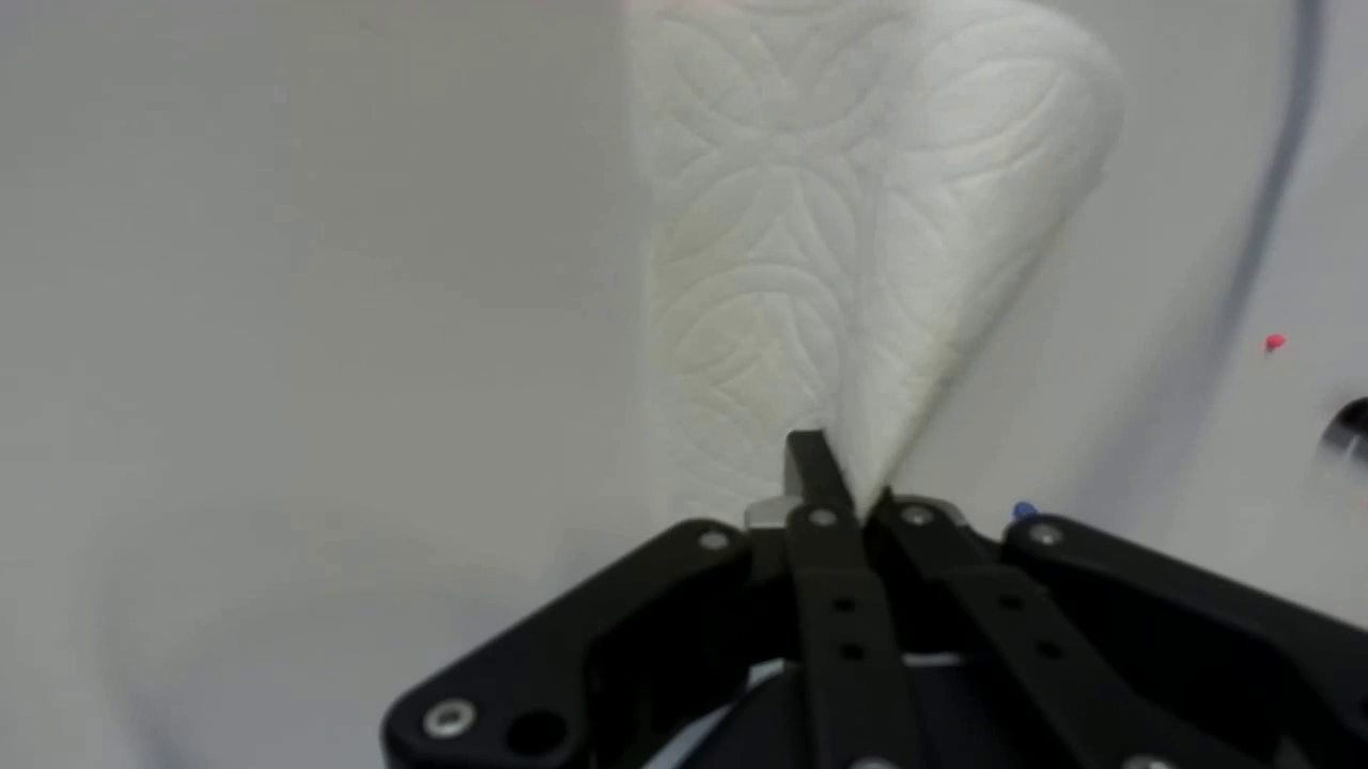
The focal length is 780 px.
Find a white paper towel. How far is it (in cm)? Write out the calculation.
Pixel: (876, 135)
Edge pixels: (649, 261), (1048, 238)
Span in the image = √((1048 − 649)² + (261 − 238)²) = 400 px
Real span ≈ 7.8 cm
Distance = focal length × real span ÷ span in the image = 780 × 7.8 ÷ 400 = 15.2 cm
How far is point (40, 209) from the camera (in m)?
0.150
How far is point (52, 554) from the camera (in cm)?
18.1
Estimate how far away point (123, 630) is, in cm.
19.3
